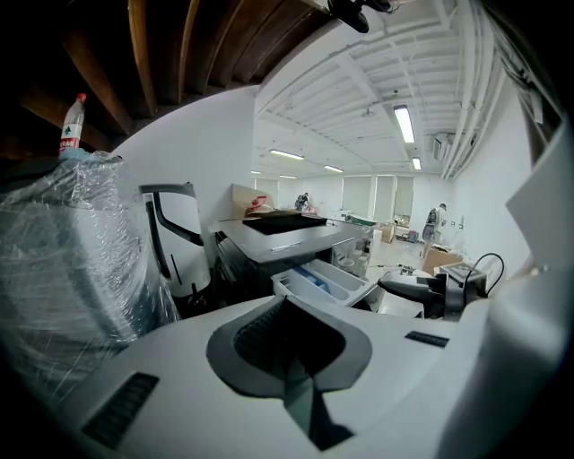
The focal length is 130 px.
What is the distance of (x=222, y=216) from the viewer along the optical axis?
1.468m

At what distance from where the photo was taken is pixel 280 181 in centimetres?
607.0

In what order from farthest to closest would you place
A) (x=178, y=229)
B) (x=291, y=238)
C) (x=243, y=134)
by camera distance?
(x=243, y=134)
(x=178, y=229)
(x=291, y=238)

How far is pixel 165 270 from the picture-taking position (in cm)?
71.3

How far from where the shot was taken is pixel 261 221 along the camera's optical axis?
0.593 meters

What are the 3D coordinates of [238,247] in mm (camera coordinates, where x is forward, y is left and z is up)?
(314, 113, -38)

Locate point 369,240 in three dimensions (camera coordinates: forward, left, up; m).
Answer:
(0.500, -0.341, -0.035)

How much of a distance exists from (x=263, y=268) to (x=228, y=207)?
4.719 feet

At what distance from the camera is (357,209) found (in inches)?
196.46

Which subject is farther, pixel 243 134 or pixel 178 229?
pixel 243 134

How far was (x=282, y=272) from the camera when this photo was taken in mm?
279

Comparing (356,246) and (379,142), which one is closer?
(356,246)

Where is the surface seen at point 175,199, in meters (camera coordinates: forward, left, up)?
(0.741, 0.725, 0.216)

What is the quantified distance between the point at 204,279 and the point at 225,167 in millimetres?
1177

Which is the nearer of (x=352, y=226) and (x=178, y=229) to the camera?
(x=352, y=226)

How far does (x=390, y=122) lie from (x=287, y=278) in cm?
290.1

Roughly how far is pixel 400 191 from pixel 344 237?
583.7 cm

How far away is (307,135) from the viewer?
266.7 cm

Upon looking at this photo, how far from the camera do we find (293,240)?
36.8cm

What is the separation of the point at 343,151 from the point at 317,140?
3.706 feet

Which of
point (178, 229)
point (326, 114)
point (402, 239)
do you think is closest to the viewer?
point (178, 229)

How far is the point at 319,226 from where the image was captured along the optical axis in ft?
1.892

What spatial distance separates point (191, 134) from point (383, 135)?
141.43 inches
